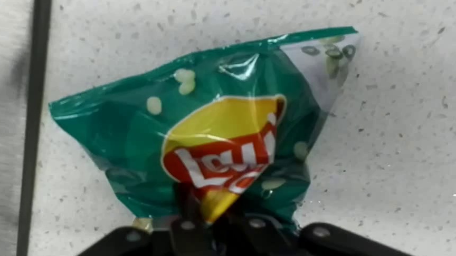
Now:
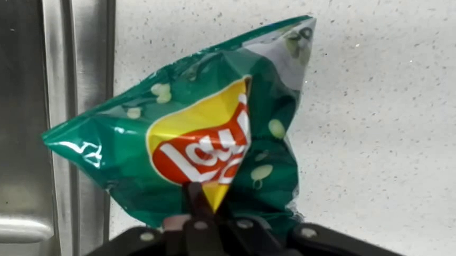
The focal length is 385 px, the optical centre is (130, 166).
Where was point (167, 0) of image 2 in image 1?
[124, 61]
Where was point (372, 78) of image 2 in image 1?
[400, 205]
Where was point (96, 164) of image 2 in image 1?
moved
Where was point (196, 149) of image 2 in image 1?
moved
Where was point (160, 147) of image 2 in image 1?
moved
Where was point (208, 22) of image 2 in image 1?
hidden
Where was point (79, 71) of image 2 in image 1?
out of view
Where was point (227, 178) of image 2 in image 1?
moved
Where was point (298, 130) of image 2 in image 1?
out of view
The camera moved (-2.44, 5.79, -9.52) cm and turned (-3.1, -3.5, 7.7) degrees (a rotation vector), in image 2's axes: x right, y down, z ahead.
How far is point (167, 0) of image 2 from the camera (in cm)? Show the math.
Same point in image 1: (124, 61)
Lens distortion: small
Corrected for the turn = (124, 61) rotated by (3.1, 3.5, -7.7) degrees = (132, 39)
Parallax in y = 39 - 0 = 39 px
Pixels from centre = 39 - 166 = -127 px
Depth = (focal length * move down - pixels from centre * move ahead) / parallax = (385 * 5.79 - (-127) * (-9.52)) / 39 = (2229.15 - 1209.04) / 39 = 1020.11 / 39 = 26.2 cm
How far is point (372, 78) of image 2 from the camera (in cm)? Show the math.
Same point in image 1: (400, 205)
Lens distortion: small
Corrected for the turn = (400, 205) rotated by (3.1, 3.5, -7.7) degrees = (438, 146)
Parallax in y = 146 - 78 = 68 px
Pixels from centre = 146 - 166 = -20 px
Depth = (focal length * move down - pixels from centre * move ahead) / parallax = (385 * 5.79 - (-20) * (-9.52)) / 68 = (2229.15 - 190.4) / 68 = 2038.75 / 68 = 30.0 cm
